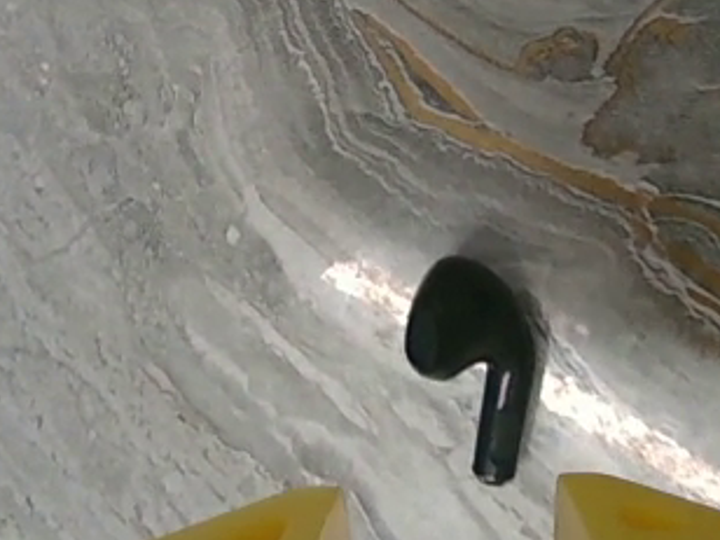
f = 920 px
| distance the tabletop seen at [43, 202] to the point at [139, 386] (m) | 0.03 |
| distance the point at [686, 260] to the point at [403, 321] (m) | 0.04 |
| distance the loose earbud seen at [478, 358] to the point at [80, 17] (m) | 0.08 |
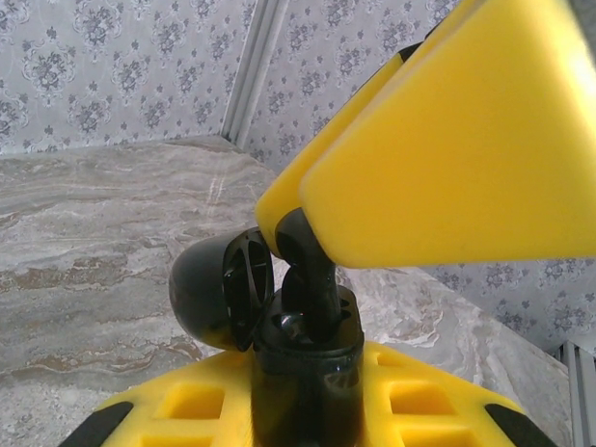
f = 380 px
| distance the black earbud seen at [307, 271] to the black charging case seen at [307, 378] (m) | 0.02 |
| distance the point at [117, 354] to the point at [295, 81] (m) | 0.60 |
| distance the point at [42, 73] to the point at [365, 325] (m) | 0.51 |
